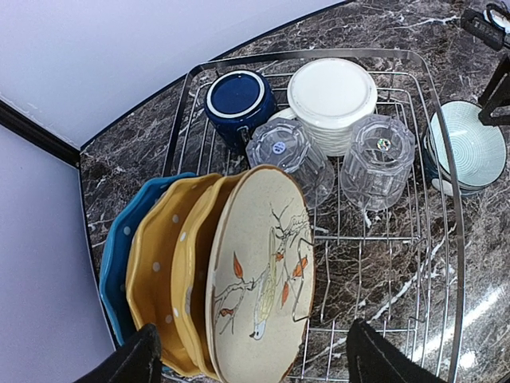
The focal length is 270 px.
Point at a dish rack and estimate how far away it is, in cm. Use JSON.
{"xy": [390, 265], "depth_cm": 29.9}
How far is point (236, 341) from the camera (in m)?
0.185
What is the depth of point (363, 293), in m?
0.299
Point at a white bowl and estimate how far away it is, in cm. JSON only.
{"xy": [479, 147], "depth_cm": 26.3}
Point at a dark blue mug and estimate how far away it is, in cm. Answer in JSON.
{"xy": [240, 103], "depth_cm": 29.9}
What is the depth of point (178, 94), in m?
0.487
